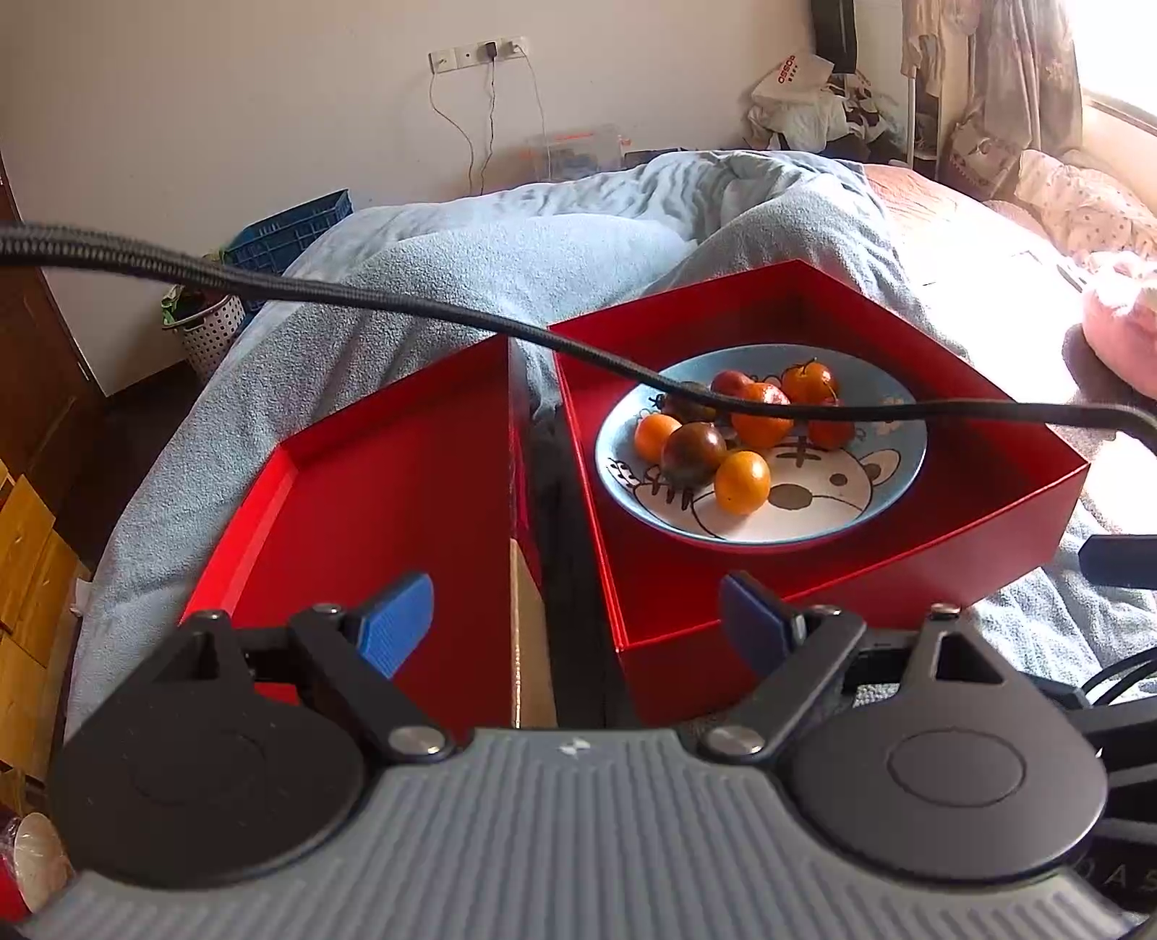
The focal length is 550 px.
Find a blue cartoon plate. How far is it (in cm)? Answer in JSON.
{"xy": [821, 491], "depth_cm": 29.7}
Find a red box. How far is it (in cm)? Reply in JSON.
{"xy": [994, 526], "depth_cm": 17.1}
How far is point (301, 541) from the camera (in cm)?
37.0
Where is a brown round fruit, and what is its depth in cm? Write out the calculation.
Pixel: (693, 452)
Opposite edges: (671, 484), (712, 425)
Apparent size = √((712 − 671)² + (484 − 425)²) = 72 px
Physical size ≈ 4.2 cm
Distance from the camera = focal length × physical size / apparent size = 550 × 4.2 / 72 = 32.1 cm
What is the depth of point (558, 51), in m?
1.637
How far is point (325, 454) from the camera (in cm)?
46.1
